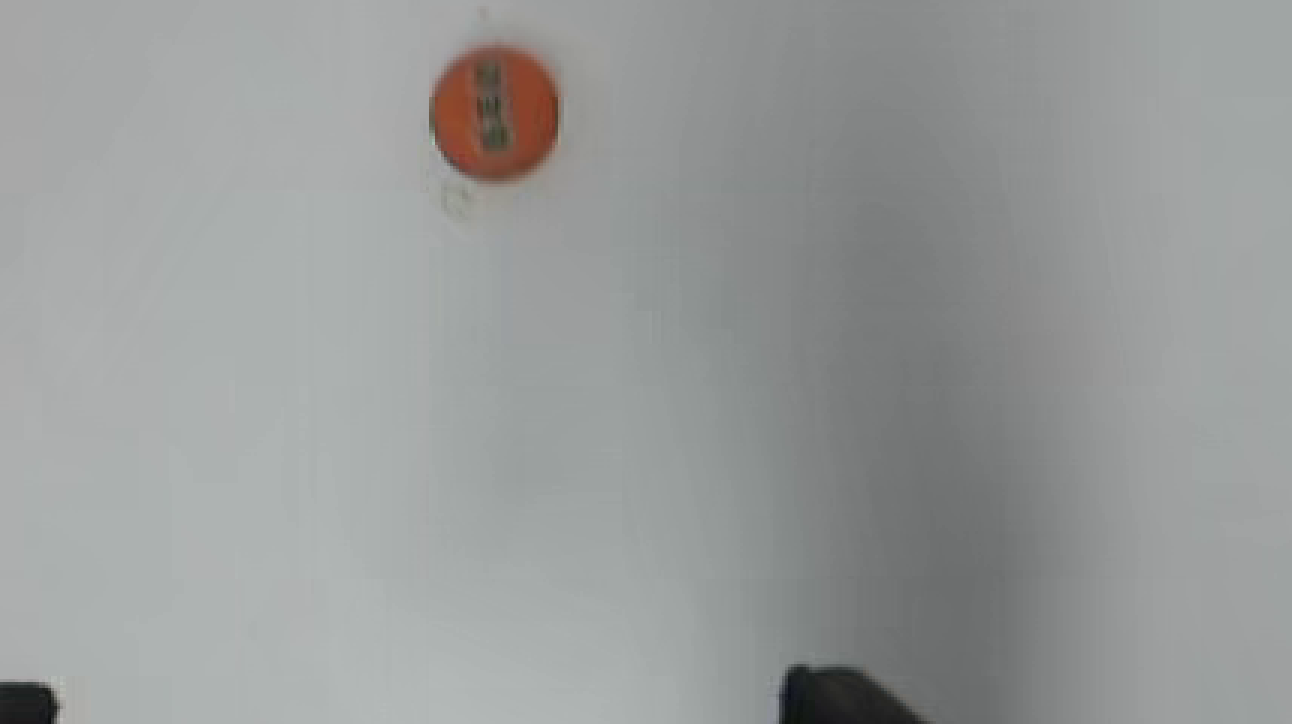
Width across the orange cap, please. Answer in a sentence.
I'd estimate 26mm.
